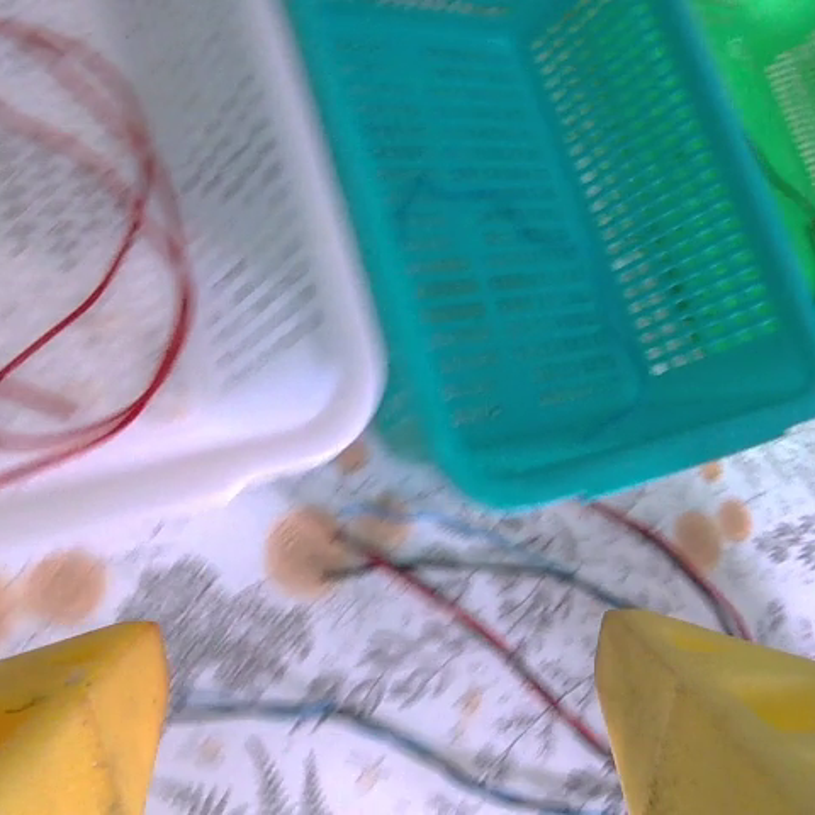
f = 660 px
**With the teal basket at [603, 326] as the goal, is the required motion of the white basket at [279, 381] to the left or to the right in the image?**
Right

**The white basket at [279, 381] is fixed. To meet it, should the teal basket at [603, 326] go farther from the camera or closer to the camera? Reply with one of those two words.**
Closer

